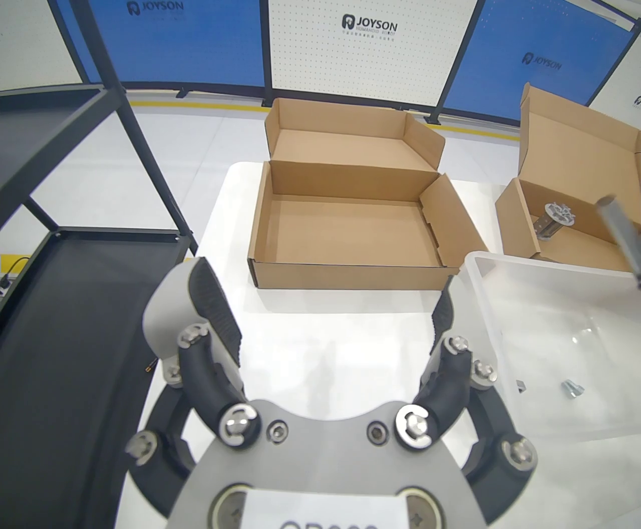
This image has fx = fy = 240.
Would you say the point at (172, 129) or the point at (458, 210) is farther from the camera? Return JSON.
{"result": "point at (172, 129)"}
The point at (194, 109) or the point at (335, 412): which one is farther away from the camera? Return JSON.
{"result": "point at (194, 109)"}
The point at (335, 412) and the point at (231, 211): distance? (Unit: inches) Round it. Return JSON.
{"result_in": 14}
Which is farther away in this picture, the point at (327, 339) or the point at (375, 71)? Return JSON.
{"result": "point at (375, 71)"}
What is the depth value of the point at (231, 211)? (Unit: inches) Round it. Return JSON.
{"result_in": 17}
